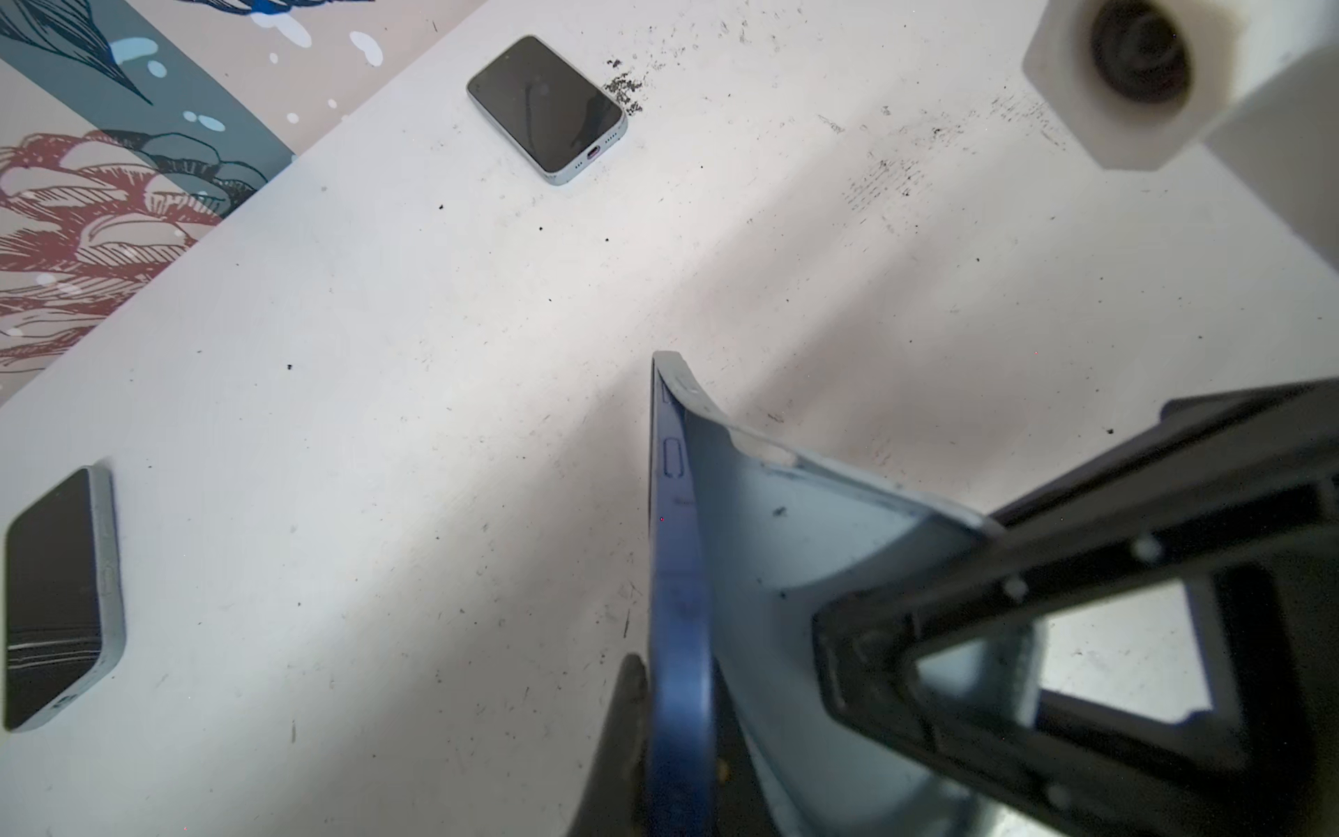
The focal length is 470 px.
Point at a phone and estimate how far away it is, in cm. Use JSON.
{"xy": [555, 114], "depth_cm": 35.7}
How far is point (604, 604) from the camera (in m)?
0.23
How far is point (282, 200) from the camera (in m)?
0.42
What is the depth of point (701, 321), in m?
0.28
